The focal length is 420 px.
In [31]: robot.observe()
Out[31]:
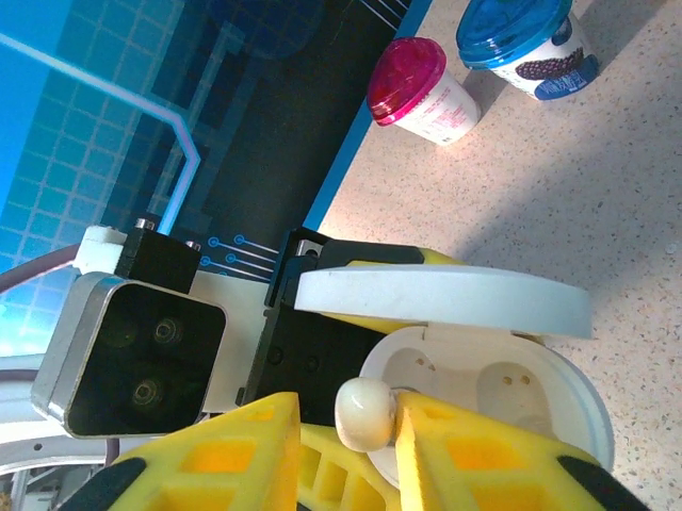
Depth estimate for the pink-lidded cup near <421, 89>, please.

About 41.5 cm from the camera.

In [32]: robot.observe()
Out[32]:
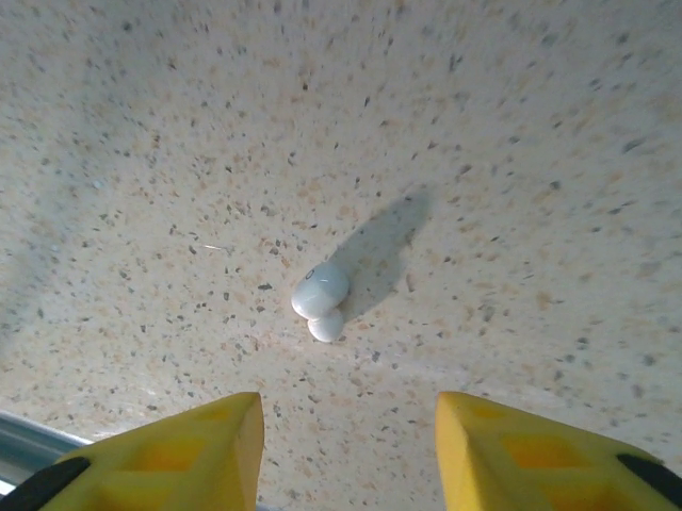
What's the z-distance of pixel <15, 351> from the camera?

It's roughly 21.0 cm from the lens.

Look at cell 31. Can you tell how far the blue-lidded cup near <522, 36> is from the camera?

About 33.1 cm.

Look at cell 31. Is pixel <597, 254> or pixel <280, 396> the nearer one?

Pixel <280, 396>, it seems.

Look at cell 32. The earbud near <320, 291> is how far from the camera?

13.4 cm, roughly.

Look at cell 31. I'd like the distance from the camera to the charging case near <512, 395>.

Around 8.3 cm.

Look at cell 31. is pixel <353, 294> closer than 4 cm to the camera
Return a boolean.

False

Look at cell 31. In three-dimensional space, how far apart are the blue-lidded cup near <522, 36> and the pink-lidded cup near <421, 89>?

The distance is about 10.7 cm.

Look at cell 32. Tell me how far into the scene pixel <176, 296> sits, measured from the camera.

I'd say 17.1 cm.

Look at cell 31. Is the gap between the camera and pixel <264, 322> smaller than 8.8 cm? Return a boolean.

False

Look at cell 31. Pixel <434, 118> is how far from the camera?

I'd say 45.3 cm.

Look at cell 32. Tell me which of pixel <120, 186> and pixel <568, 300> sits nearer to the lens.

It looks like pixel <568, 300> is nearer.

